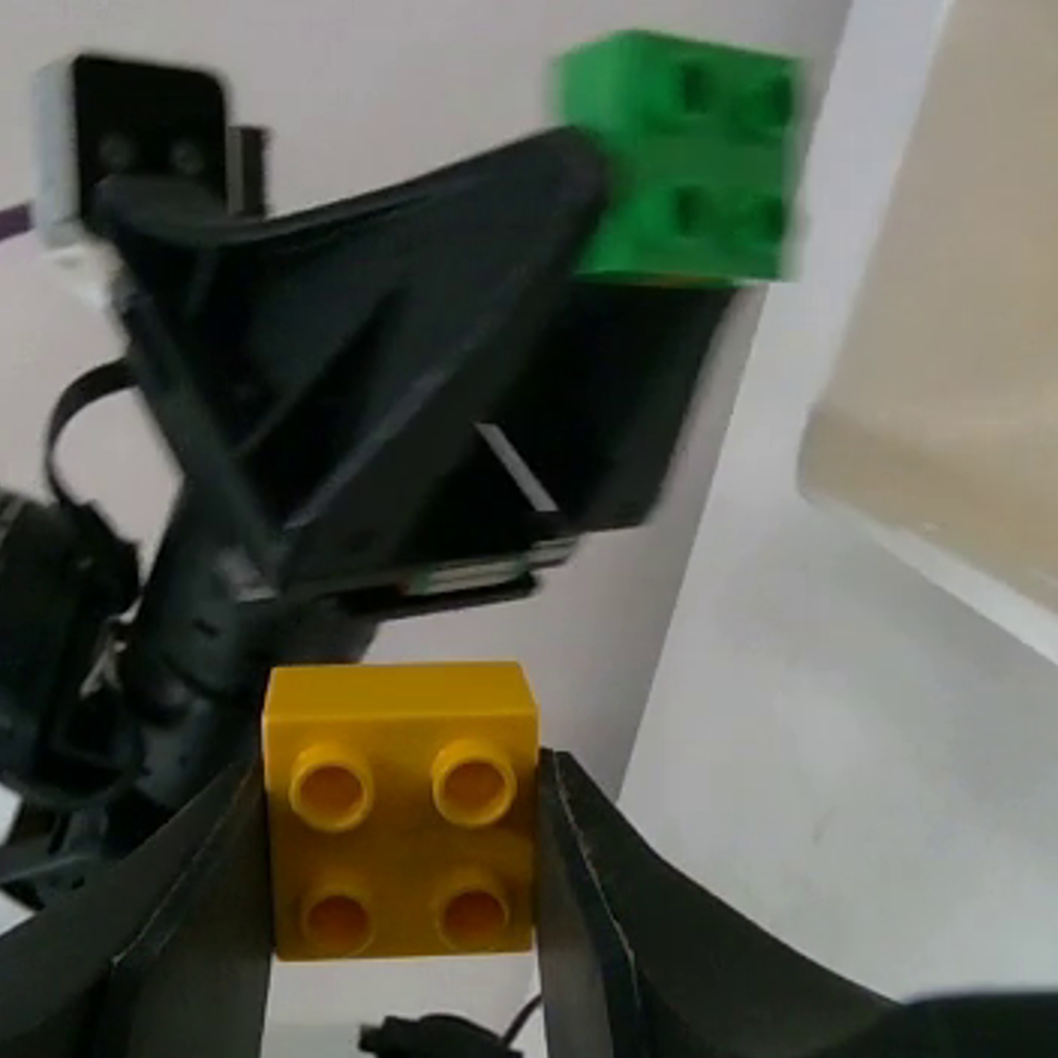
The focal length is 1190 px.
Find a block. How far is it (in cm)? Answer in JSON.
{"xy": [401, 767], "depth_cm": 13.4}
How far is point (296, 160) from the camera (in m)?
0.729
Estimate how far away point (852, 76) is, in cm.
63.2
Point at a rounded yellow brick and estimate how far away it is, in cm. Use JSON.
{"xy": [476, 782], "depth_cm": 13.5}
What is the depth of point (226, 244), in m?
0.210
